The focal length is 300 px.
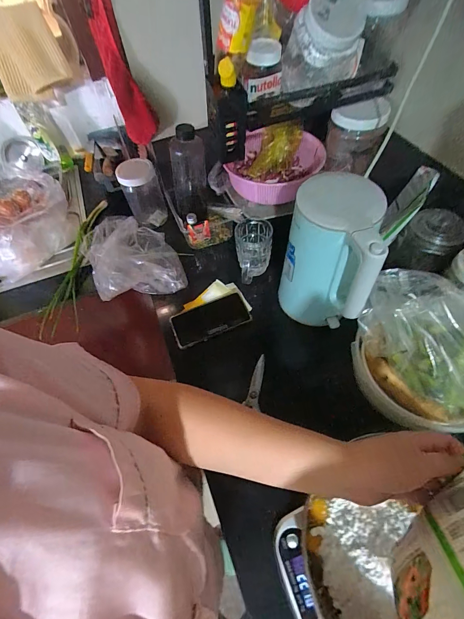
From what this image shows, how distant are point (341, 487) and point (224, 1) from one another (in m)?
0.591

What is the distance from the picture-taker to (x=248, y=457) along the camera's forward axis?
300 mm

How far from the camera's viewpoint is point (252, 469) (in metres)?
0.301

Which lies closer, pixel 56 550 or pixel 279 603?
pixel 56 550

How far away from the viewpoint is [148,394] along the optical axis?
0.320 metres

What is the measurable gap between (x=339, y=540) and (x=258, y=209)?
0.606 m

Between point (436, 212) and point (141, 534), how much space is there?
626mm

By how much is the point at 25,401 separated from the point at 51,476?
0.051 meters

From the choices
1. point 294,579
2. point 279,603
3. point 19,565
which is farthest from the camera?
point 279,603

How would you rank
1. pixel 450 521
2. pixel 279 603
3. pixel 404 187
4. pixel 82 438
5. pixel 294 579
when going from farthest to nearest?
pixel 279 603 → pixel 404 187 → pixel 294 579 → pixel 450 521 → pixel 82 438

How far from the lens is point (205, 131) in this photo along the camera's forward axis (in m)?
0.665

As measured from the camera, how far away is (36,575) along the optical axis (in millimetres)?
141

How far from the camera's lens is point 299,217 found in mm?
450

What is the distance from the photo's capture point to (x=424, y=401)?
1.472 feet

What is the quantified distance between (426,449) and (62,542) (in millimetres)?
304

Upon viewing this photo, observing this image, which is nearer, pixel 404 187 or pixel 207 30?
pixel 207 30

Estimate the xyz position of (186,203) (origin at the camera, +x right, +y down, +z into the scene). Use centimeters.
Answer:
(-12.1, -28.3, 79.4)

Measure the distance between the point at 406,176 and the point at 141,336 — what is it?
0.709 m

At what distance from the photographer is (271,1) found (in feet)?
1.635

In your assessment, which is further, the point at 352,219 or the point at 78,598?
the point at 352,219

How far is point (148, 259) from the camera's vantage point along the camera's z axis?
0.677 meters

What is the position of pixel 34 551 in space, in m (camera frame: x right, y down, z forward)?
(-0.094, 0.115, 0.142)

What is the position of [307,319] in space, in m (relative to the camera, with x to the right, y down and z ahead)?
(0.155, 0.021, 0.611)
